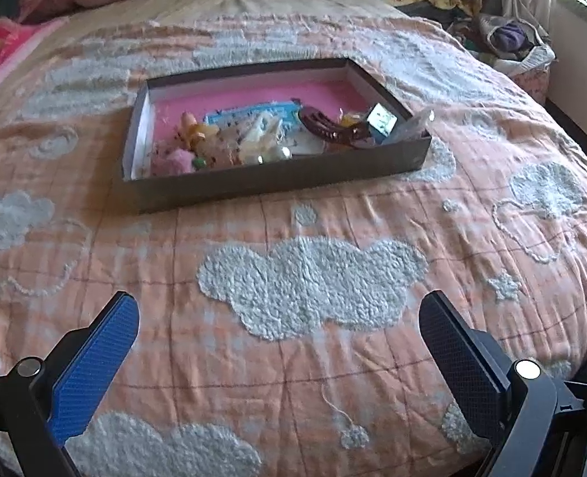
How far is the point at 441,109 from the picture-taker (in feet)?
1.421

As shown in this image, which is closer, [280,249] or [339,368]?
[339,368]

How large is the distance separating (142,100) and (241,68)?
5.70 inches

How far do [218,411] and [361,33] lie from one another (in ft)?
2.449

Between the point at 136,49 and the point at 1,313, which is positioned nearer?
the point at 1,313

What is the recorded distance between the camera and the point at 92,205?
11.64 inches

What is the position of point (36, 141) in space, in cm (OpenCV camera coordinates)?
(-35.1, -12.4, 36.2)

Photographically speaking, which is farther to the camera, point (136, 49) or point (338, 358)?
point (136, 49)

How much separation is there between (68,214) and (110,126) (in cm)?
15.3

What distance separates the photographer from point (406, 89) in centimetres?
47.2

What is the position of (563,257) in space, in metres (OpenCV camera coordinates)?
(0.288, 0.029, 0.286)

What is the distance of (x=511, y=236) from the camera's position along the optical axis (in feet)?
0.979

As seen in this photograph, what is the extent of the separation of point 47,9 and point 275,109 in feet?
4.018

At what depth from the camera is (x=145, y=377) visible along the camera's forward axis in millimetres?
212

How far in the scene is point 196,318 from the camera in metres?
0.241

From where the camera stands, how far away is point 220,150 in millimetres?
304

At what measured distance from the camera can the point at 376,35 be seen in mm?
663
